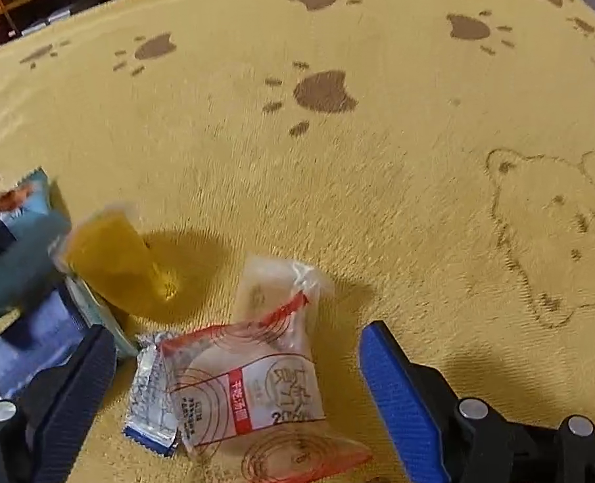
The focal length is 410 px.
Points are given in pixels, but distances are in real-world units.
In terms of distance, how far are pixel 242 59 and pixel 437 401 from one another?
26.0cm

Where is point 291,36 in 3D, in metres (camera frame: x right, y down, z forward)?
(-0.001, -0.154, 0.279)

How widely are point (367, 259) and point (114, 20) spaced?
0.373 m

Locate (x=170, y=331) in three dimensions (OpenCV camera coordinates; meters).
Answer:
(-0.054, 0.039, 0.166)

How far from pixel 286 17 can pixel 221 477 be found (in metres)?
0.319

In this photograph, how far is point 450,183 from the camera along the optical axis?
0.191 m

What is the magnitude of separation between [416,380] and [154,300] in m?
0.124

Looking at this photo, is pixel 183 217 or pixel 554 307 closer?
pixel 554 307

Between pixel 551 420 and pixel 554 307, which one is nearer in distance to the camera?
pixel 551 420

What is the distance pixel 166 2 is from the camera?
1.155ft

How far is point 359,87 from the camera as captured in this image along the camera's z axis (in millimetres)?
237

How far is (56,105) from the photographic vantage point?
0.280 metres

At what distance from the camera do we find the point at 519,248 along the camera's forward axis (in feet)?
0.550

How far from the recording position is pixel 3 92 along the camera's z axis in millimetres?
308

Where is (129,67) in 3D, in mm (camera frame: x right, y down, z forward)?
(-135, -144, 290)

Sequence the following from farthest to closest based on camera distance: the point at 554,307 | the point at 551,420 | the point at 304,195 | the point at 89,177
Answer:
the point at 89,177 > the point at 304,195 > the point at 554,307 > the point at 551,420

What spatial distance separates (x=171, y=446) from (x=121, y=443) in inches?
1.07

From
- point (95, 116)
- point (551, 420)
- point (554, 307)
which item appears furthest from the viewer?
point (95, 116)

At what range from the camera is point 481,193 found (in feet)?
0.608

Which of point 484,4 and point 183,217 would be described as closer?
point 183,217

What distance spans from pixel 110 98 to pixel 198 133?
9.9 cm

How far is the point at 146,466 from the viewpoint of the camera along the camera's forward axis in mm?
136

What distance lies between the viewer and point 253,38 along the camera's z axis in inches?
11.21
